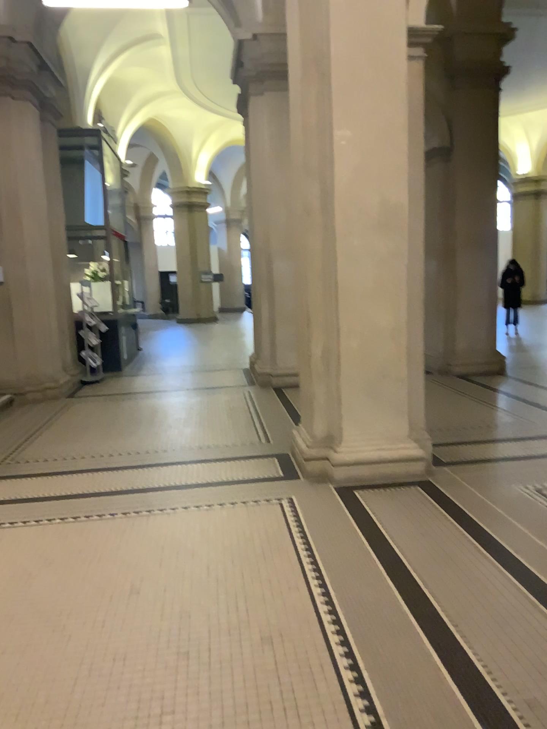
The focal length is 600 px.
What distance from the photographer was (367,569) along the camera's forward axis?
122 inches

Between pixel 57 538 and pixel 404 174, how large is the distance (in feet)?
11.0

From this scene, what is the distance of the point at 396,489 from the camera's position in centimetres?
427

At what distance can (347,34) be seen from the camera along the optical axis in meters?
4.12

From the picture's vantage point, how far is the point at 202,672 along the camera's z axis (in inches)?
92.7

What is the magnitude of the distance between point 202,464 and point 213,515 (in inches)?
41.5

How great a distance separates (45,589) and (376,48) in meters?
3.91

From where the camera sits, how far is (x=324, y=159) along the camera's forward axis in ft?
14.0

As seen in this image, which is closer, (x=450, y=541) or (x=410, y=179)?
(x=450, y=541)

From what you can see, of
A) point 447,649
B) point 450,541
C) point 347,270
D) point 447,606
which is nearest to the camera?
point 447,649

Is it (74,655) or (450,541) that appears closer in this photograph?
(74,655)

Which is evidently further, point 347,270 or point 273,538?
point 347,270

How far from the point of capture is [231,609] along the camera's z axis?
2.78 metres

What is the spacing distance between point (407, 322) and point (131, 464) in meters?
2.50

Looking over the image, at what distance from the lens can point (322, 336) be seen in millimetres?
4547

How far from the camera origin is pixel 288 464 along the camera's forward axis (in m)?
4.88

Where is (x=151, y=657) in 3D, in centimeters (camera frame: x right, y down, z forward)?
(-49, 122, 245)

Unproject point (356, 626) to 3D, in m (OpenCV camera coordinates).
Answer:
(0.36, 1.17, 2.61)

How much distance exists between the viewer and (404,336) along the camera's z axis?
4.43 m

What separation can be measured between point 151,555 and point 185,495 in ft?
3.14

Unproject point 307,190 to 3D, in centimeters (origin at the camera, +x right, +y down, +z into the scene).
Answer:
(26, -123, 450)

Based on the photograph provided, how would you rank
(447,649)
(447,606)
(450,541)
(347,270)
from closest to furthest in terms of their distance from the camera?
(447,649) < (447,606) < (450,541) < (347,270)

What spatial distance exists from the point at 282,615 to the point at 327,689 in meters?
0.52
